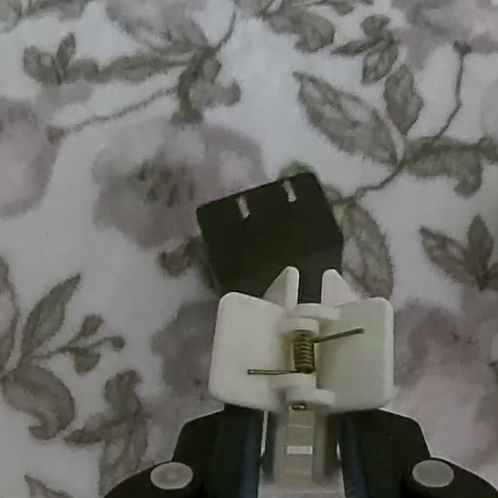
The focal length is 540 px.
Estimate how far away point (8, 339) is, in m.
0.186
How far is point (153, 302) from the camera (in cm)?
19.4
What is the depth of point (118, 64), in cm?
23.5
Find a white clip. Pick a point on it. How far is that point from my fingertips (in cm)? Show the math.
Where the fingertips would meet: pixel (290, 375), depth ≈ 13.1 cm
White clip: pixel (350, 378), depth ≈ 9.9 cm
Ahead = object depth − fingertip depth = 9.9 − 13.1 = -3.2 cm
Right of the fingertips ≈ 1.1 cm
Down from the fingertips ≈ -0.8 cm
Straight-line distance = √(ahead² + right² + down²) = √((-3.2)² + 1.1² + (-0.8)²) = 3.5 cm
